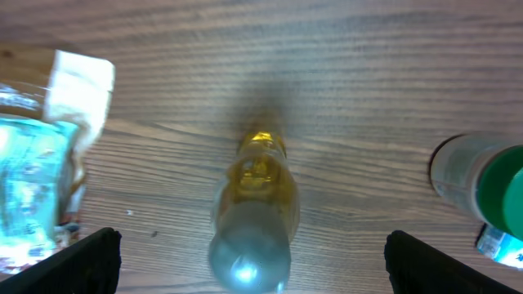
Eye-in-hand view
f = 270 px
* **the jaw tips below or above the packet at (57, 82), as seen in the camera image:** below
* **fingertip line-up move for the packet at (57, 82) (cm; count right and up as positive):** -17.4, 2.8
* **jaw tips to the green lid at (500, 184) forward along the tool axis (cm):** 7.6
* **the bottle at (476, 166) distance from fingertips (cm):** 19.0
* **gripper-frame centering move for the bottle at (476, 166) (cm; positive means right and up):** 16.0, -2.3
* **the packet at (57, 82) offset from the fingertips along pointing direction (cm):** 15.4
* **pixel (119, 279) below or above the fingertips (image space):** below
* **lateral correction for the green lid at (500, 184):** right
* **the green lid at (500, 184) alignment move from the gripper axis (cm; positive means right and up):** 15.9, -2.4
